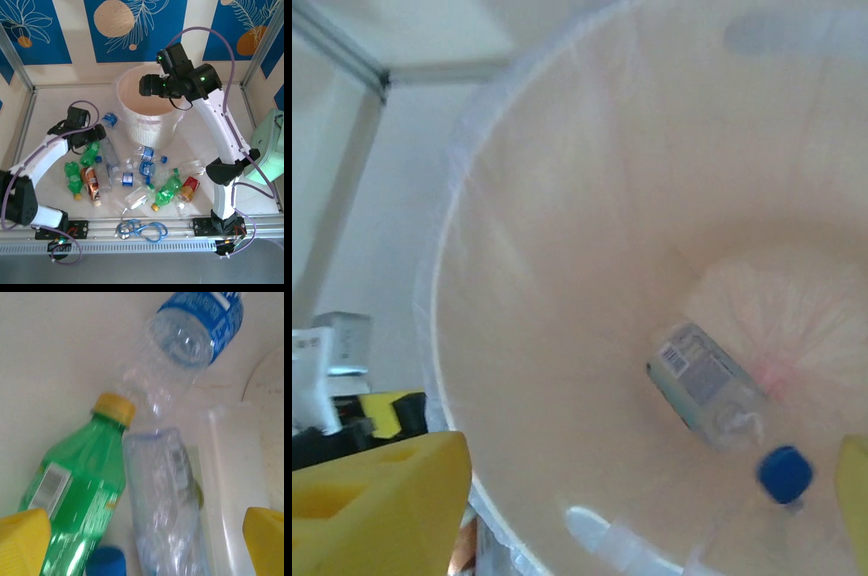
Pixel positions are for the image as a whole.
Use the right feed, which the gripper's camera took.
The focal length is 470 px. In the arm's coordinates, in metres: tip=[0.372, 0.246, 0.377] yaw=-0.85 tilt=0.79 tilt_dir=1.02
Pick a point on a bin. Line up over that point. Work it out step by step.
Bin: at (565, 240)
Spot straight below the gripper: (764, 430)
Gap right in the picture ~ -0.090 m
Gap up in the picture ~ 0.105 m
Picture right, in the arm's axes = (cos(yaw), sin(yaw)) = (cos(-0.85), sin(-0.85)) = (0.660, -0.751)
Picture up, in the arm's axes = (-sin(yaw), cos(yaw)) = (0.751, 0.660)
Move = gap right * picture right + gap up * picture up = -0.090 * (0.660, -0.751) + 0.105 * (0.751, 0.660) = (0.019, 0.137) m
Goal = tip + move = (0.372, 0.246) + (0.019, 0.137) = (0.391, 0.383) m
Length of the move = sqrt(0.019**2 + 0.137**2) = 0.138 m
Lined up already (within 0.02 m)? 0.138 >= 0.02, so no
